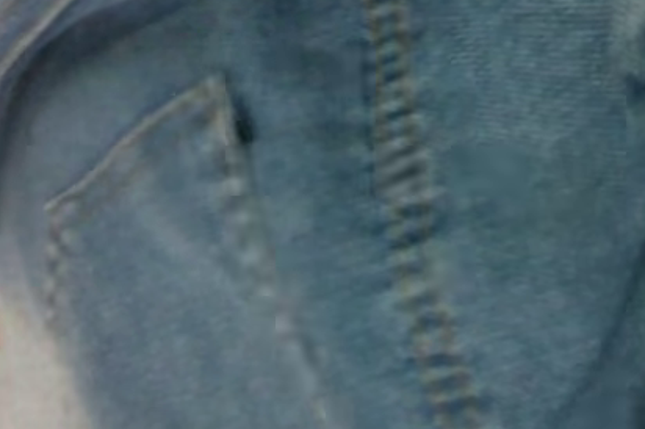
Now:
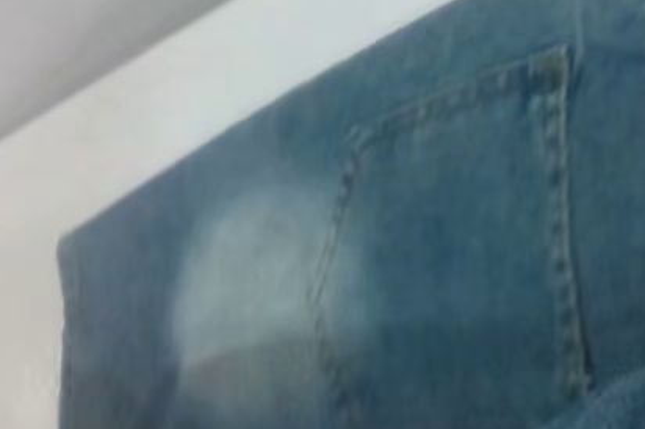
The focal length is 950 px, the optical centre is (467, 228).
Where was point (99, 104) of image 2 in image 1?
out of view
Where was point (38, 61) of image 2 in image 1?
out of view
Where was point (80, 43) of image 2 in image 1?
out of view
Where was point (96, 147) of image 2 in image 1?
out of view
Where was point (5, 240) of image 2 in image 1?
out of view
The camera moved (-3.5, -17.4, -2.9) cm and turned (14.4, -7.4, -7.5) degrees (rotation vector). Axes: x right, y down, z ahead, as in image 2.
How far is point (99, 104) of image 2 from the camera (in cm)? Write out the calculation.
Match in image 1: out of view, so can't triangulate
Estimated depth ~ 60.0 cm
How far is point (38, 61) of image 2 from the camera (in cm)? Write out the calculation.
Match in image 1: out of view, so can't triangulate
Estimated depth ~ 62.6 cm
